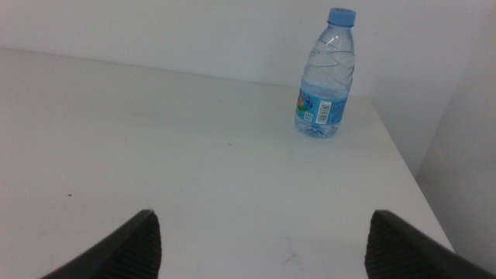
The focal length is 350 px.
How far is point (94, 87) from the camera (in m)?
0.53
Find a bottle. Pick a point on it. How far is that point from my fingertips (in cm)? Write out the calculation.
Where the fingertips would meet: at (267, 232), depth: about 11.9 cm
Bottle: at (328, 73), depth: about 44.4 cm
Forward = object depth - fingertip depth = 44.4 - 11.9 = 32.5 cm
Right of the fingertips: about 9.5 cm
Down from the fingertips: about -11.4 cm
Straight-line distance = sqrt(forward^2 + right^2 + down^2) = sqrt(32.5^2 + 9.5^2 + (-11.4)^2) = 35.7 cm
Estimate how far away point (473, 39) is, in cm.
57.7
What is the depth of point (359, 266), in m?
0.30
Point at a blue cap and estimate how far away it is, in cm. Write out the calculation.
Position in the image: (342, 15)
Edge pixels: (328, 14), (354, 19)
Apparent size = sqrt((354 - 328)^2 + (19 - 14)^2) = 26 px
Real size: about 3.1 cm
Depth = focal length * real size / apparent size = 350 * 3.1 / 26 = 41.7 cm
